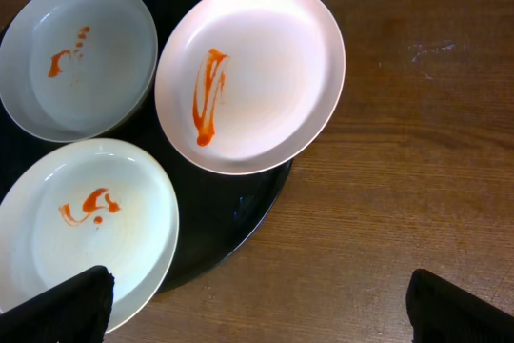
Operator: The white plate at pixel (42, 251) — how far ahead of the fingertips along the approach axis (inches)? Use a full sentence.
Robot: In the pointing direction, the distance still to close between the jaws and the white plate at pixel (42, 251) is 6.6 in.
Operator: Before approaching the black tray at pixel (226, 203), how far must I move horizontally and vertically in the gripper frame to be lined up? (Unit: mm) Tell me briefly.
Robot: It's 33 mm to the left and 84 mm down.
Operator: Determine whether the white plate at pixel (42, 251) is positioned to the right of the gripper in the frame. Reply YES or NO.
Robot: NO
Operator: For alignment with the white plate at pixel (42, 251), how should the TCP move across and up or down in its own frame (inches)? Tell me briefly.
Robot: It's 8.4 in to the left and 5.0 in down.
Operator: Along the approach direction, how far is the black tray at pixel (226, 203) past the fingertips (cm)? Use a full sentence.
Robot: The remaining forward travel before the fingers are even with the black tray at pixel (226, 203) is 19.0 cm.
